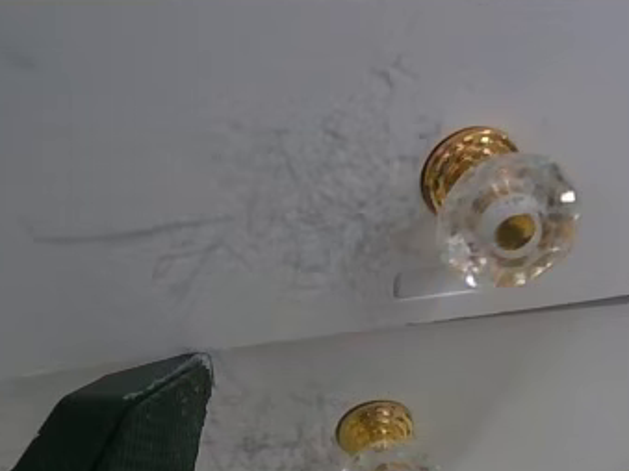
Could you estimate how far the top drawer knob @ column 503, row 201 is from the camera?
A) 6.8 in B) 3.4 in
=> B
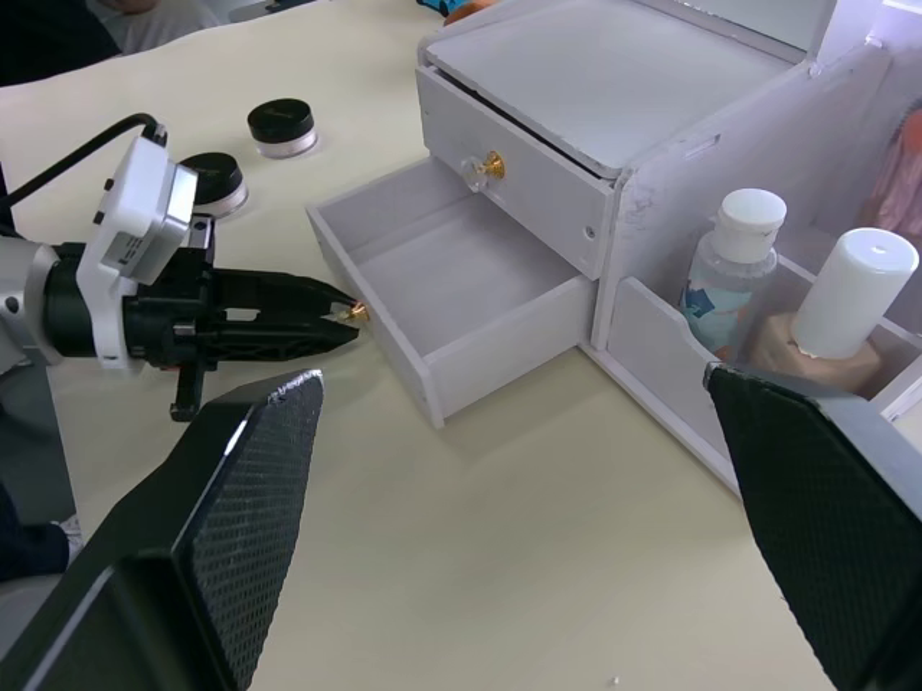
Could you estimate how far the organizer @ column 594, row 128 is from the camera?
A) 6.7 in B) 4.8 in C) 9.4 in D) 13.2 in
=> C
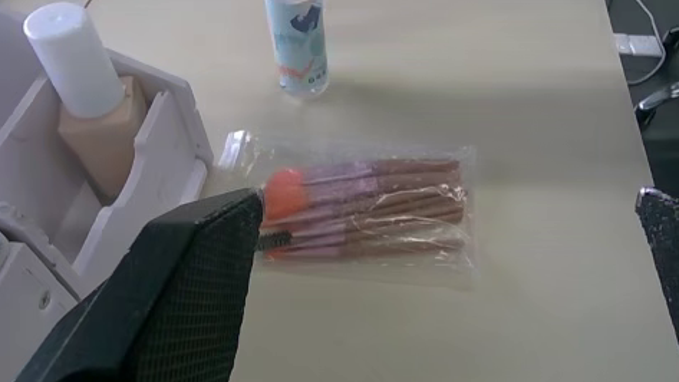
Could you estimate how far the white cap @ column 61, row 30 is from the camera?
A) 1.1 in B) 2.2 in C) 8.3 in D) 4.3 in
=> C
